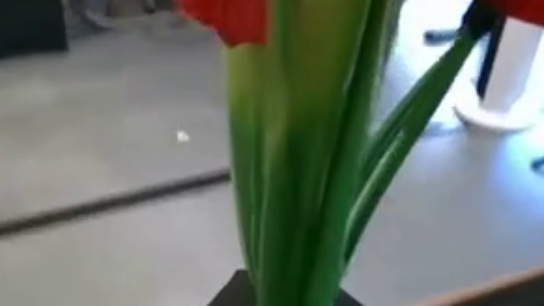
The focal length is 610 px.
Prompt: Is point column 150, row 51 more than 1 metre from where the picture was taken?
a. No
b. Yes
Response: b

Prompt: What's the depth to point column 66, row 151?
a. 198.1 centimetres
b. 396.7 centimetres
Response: a

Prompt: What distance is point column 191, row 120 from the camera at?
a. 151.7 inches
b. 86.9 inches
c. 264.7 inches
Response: b

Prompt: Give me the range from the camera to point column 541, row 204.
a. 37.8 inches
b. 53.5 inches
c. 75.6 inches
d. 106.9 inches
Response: c

